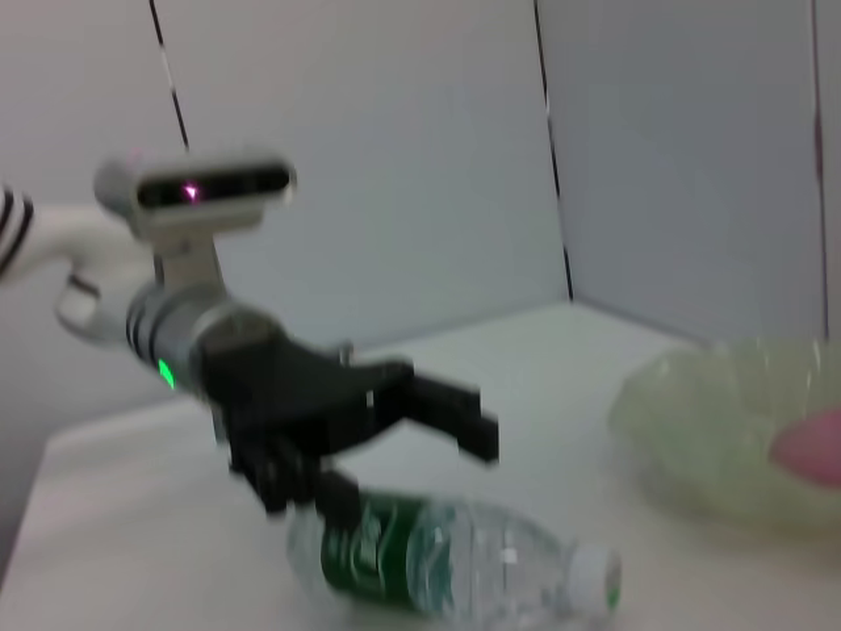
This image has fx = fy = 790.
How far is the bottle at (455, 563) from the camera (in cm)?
42.4
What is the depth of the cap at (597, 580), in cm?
38.0
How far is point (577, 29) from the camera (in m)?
0.813
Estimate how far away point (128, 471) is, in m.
0.683
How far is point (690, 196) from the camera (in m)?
0.709
